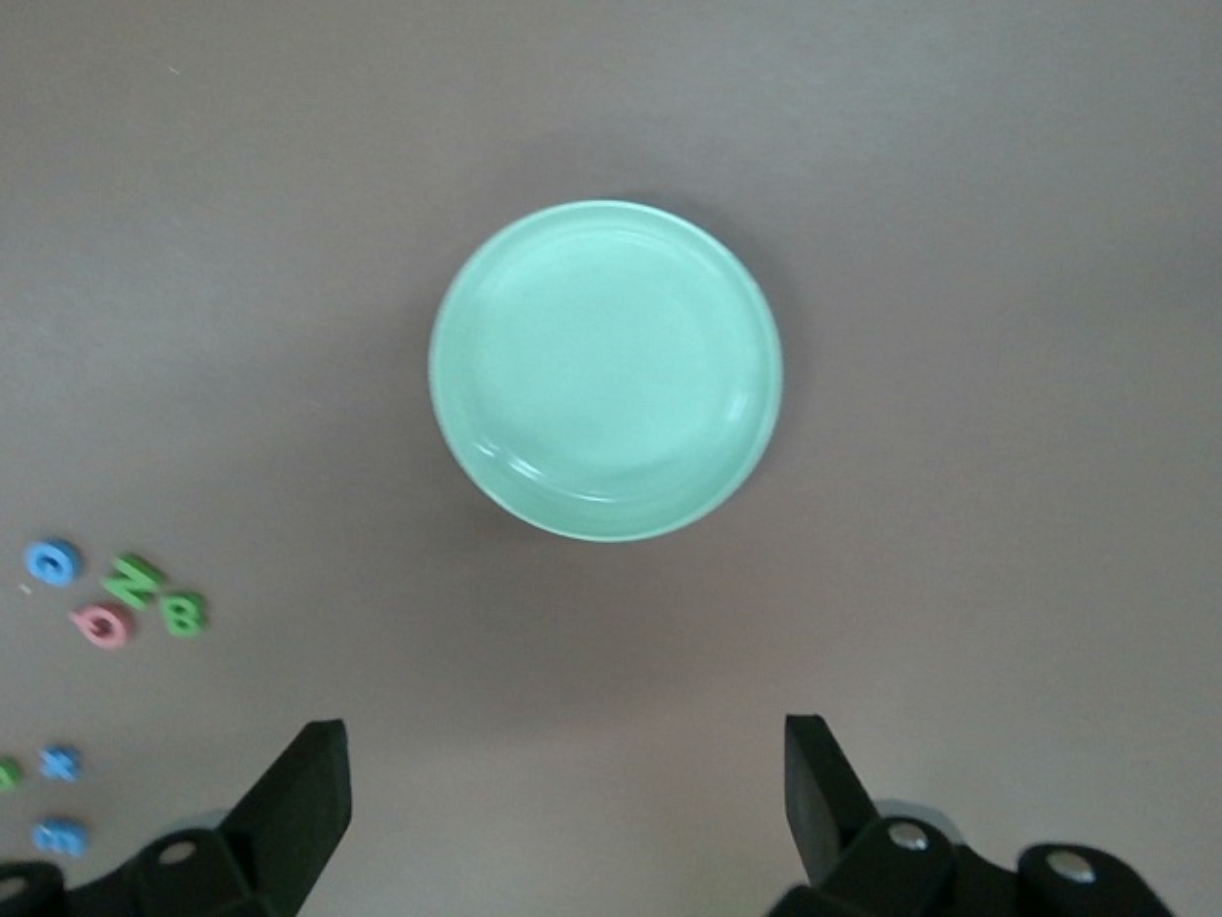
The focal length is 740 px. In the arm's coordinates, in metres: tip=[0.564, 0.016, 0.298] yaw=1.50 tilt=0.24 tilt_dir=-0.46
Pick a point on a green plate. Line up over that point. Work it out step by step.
Green plate: pixel (606, 369)
Where the gripper would land: (636, 397)
Gap right in the image ≈ -0.017 m
Gap up in the image ≈ 0.018 m
Image right, in the arm's axes = (cos(yaw), sin(yaw)) = (cos(1.50), sin(1.50)) = (0.071, 0.997)
Image up, in the arm's axes = (-sin(yaw), cos(yaw)) = (-0.997, 0.071)
Move = gap right * image right + gap up * image up = -0.017 * (0.071, 0.997) + 0.018 * (-0.997, 0.071) = (-0.019, -0.016) m
Target = tip + move = (0.564, 0.016) + (-0.019, -0.016) = (0.545, 0.000) m
Distance to move = sqrt((-0.019)^2 + (-0.016)^2) = 0.025 m
Lined up already (within 0.02 m)? 0.025 >= 0.02, so no
